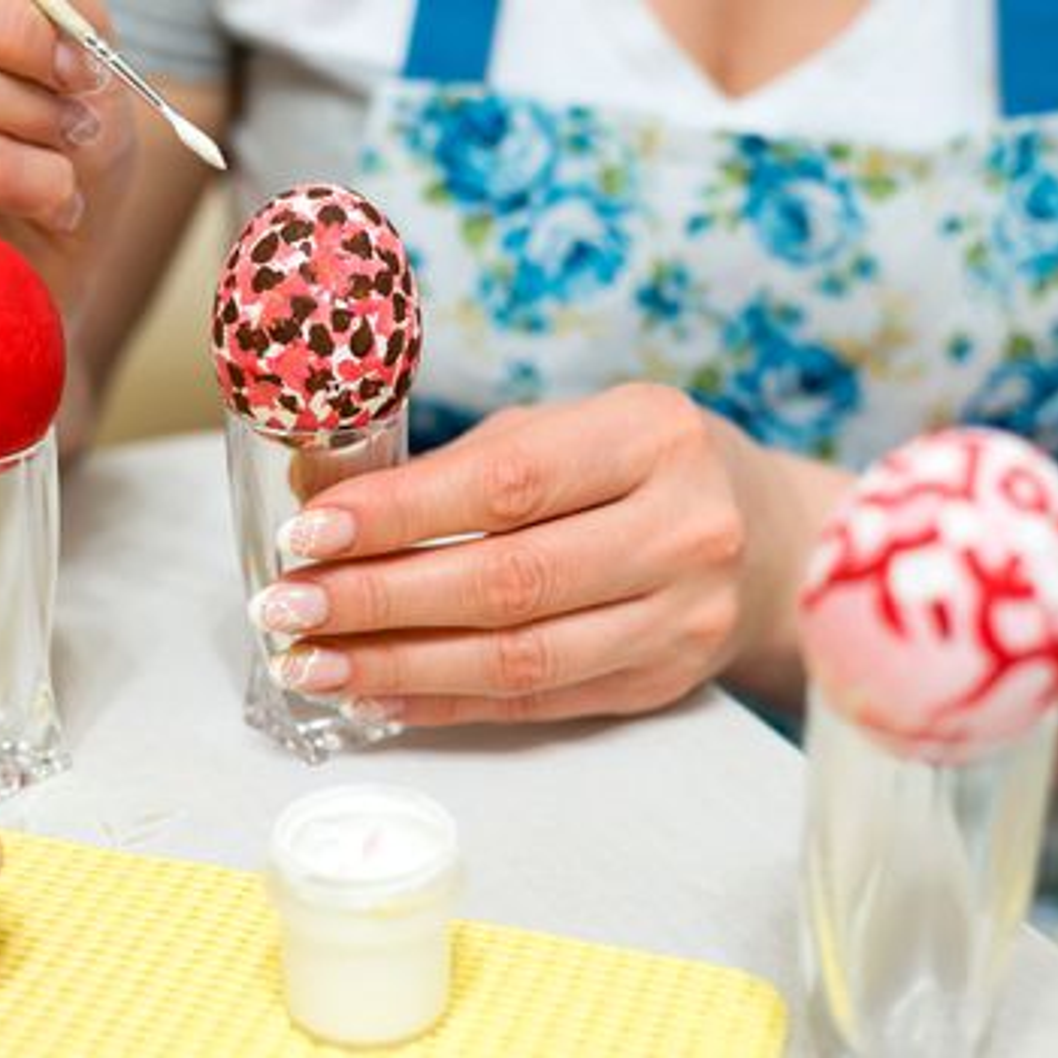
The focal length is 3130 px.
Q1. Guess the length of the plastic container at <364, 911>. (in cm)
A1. 4.7 cm

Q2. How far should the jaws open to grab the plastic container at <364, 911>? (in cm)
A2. 3.2 cm

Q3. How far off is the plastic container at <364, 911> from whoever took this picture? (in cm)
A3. 56.6 cm

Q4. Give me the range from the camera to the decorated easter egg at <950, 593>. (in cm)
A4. 51.8 cm

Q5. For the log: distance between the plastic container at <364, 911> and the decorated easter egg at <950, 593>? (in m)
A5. 0.123 m

